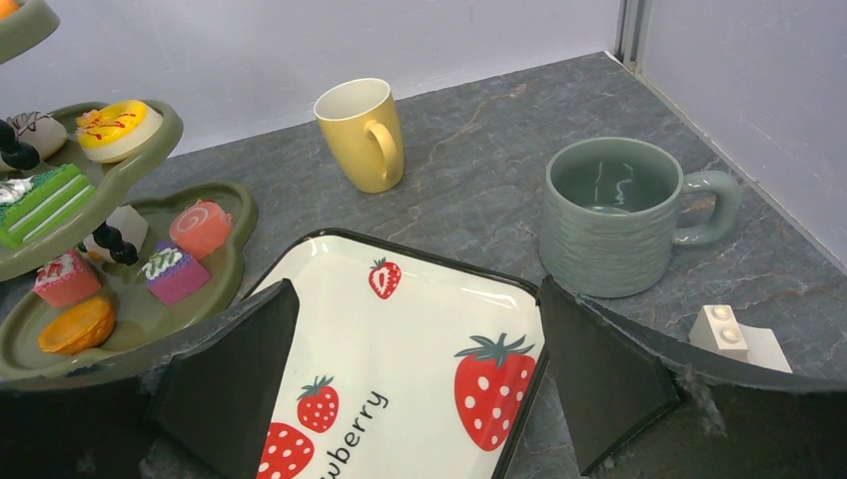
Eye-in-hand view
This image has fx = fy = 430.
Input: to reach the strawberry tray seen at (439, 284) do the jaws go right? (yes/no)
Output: yes
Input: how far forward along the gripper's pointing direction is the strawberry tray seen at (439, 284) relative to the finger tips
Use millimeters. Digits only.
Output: 123
